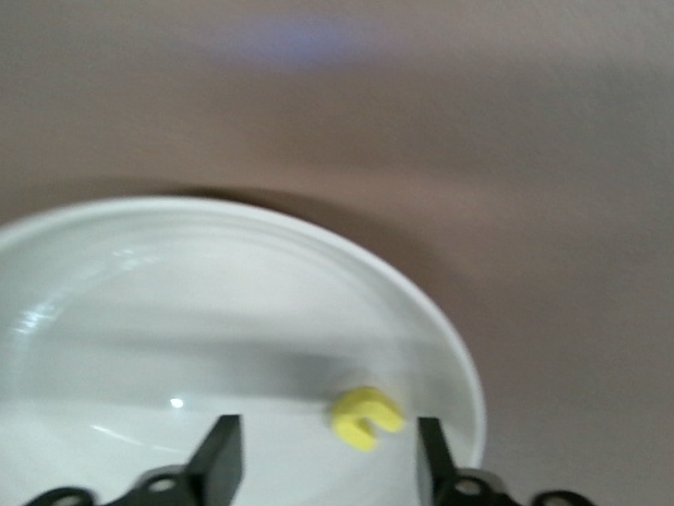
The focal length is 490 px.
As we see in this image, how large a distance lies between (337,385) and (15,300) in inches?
4.43

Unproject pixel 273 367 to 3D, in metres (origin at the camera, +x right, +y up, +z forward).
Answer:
(-0.024, -0.043, 0.184)

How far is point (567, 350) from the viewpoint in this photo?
18.9 centimetres

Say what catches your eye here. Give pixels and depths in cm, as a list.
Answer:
- small yellow letter (367, 418): 19.5 cm

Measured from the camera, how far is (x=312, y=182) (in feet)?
0.514

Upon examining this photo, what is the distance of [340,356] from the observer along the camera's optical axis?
0.182m

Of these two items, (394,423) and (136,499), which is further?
(394,423)

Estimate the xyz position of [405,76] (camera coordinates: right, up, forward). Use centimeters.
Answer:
(2.0, 5.2, 14.4)

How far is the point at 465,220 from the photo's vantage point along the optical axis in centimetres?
16.4

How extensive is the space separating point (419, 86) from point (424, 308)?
67 mm

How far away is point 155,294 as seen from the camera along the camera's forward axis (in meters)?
0.168

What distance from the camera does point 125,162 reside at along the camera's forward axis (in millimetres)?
152

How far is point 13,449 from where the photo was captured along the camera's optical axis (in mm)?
189

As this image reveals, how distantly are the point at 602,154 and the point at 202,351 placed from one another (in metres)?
0.154

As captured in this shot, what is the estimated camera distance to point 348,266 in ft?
0.518

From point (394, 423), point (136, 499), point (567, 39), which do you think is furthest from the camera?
point (394, 423)

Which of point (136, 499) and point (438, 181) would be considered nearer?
point (136, 499)

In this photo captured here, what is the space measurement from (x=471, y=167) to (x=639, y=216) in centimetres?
6.5
